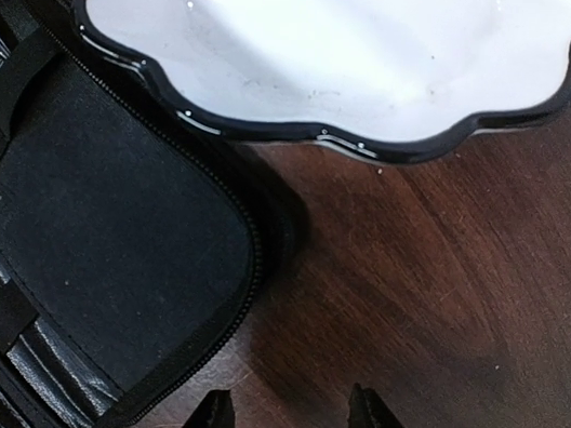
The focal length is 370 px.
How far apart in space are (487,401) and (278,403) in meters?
0.076

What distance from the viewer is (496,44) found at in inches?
3.43

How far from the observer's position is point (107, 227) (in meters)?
0.106

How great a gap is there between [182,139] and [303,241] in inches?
1.86

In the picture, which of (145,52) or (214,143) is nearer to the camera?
(145,52)

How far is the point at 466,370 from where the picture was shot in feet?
0.353

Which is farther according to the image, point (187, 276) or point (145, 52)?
point (187, 276)

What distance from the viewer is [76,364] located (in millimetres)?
108

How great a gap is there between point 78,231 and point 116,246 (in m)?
0.015

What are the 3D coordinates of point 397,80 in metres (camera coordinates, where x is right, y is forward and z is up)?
(0.031, 0.095, 0.037)

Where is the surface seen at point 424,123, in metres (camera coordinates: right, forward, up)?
(0.026, 0.064, 0.017)

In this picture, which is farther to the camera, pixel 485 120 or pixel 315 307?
pixel 315 307

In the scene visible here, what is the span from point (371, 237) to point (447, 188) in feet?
0.092

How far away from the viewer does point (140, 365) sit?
0.348 feet

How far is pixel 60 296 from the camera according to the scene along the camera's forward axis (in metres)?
0.107

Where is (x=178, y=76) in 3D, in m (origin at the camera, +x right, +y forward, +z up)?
(-0.021, 0.068, 0.028)

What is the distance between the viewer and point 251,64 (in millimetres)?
96

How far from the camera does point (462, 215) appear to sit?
0.343 ft

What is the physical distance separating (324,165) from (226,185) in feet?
0.096

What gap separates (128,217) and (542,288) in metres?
0.140

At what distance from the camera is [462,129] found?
0.061 meters
